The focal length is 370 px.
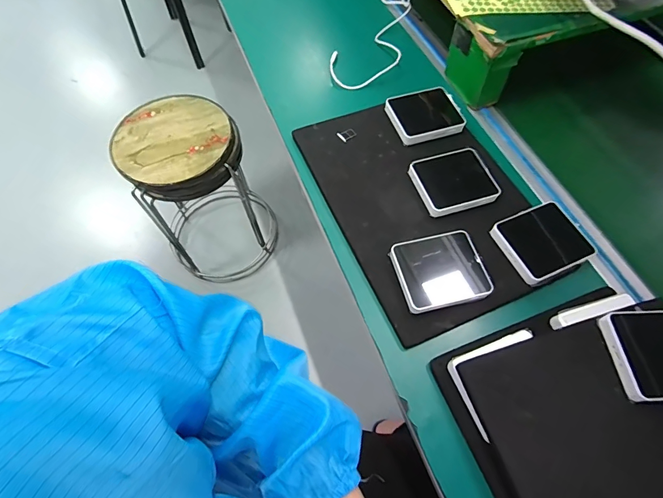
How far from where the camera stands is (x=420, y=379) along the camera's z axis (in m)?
0.389

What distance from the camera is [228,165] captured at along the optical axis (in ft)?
2.892

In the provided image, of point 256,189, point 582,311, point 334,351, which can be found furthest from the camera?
point 256,189

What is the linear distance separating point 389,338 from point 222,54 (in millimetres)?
1857

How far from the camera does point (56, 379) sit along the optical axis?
0.170m

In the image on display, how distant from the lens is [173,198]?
34.78 inches

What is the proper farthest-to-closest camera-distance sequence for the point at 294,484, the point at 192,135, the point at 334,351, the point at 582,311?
the point at 334,351
the point at 192,135
the point at 582,311
the point at 294,484

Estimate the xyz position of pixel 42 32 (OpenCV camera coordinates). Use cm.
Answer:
(-136.1, -102.0, 172.8)

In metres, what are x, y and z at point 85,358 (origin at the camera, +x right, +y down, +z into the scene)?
(-0.137, 0.060, 0.204)

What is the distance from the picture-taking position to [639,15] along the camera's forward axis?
538 millimetres

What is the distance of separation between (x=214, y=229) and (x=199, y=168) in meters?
0.536

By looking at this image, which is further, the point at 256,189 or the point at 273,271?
the point at 256,189

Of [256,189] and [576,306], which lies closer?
[576,306]

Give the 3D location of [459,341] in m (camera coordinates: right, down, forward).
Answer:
(0.142, 0.102, 0.405)

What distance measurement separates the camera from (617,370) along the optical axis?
362 mm

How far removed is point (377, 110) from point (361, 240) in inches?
8.97

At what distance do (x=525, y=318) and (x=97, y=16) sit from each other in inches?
88.16

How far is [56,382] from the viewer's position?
0.557ft

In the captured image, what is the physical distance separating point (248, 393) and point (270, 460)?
0.169ft

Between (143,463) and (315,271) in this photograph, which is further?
(315,271)

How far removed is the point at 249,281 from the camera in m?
1.239

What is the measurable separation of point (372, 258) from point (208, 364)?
0.768 ft

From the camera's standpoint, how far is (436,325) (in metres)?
0.415
